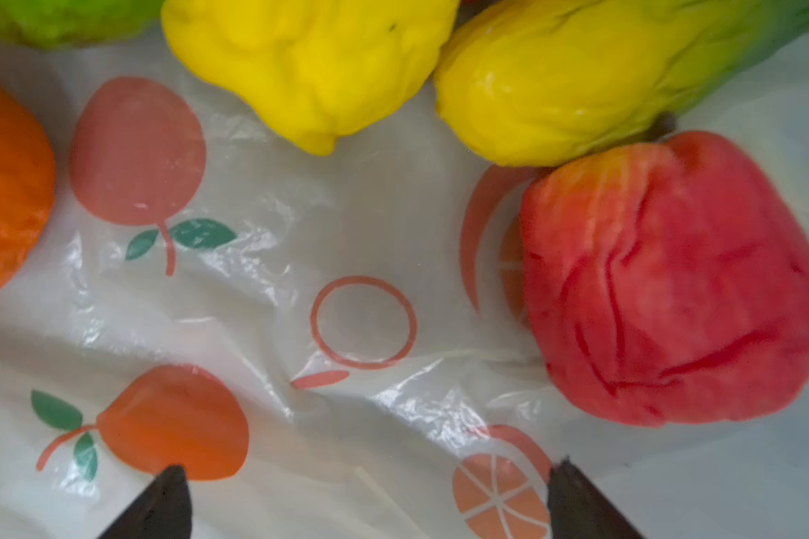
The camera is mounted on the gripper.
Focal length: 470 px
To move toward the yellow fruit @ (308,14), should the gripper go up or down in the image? up
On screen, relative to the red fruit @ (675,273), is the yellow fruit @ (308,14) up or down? up
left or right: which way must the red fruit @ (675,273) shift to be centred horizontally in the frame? left
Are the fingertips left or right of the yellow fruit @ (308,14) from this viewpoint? right
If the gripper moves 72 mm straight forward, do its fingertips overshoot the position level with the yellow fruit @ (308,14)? yes
